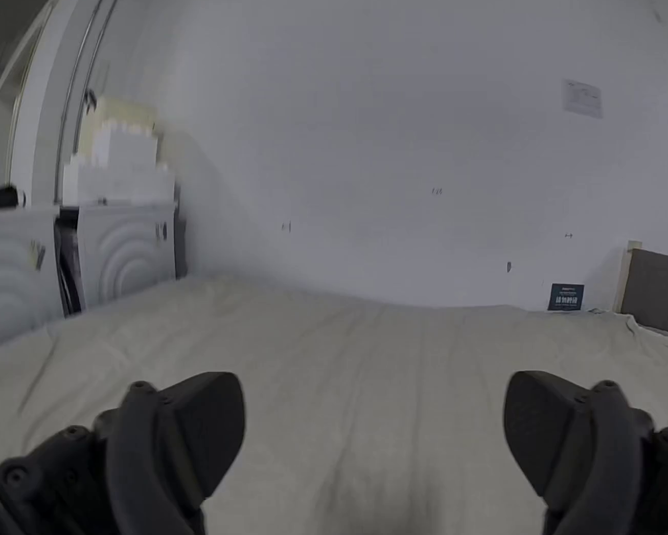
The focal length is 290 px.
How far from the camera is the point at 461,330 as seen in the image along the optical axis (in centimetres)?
85.1

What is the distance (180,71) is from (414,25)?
132.7cm

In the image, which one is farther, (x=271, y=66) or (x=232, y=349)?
(x=271, y=66)

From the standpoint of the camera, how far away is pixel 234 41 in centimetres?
117.7

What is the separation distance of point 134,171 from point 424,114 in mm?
1282

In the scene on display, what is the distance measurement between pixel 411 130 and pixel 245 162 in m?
0.773

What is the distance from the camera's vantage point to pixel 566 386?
0.210ft

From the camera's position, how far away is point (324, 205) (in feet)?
3.977

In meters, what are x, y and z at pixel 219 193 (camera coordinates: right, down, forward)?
(-0.580, -0.357, 1.355)

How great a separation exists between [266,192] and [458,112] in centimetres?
90.7

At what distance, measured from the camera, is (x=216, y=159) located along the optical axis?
1.327 meters

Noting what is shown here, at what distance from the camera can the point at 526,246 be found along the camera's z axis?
100.1cm

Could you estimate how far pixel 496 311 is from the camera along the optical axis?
39.30 inches

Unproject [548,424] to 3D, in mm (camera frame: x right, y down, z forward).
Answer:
(61, 49, 62)

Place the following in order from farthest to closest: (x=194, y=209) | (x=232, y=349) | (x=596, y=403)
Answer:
(x=194, y=209) > (x=232, y=349) > (x=596, y=403)

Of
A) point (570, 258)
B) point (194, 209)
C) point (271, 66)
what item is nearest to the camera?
point (570, 258)

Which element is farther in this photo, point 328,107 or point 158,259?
point 158,259

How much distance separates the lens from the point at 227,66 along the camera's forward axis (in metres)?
1.216

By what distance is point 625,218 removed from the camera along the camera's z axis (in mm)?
820

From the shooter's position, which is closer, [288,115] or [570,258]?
[570,258]

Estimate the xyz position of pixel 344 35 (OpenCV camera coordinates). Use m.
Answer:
(0.011, -1.038, 1.027)

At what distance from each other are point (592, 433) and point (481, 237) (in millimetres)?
1150

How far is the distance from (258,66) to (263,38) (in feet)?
0.548
